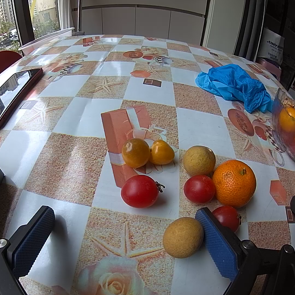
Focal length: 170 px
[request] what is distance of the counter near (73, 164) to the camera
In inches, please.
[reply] ~5.2 in.
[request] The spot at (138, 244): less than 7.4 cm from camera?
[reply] No.
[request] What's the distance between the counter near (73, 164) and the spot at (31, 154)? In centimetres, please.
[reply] ~4.9 cm.
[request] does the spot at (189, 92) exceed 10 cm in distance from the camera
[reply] Yes.
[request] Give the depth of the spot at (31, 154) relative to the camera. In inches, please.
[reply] ~5.3 in.
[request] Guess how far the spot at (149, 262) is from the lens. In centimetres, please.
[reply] ~9.2 cm.
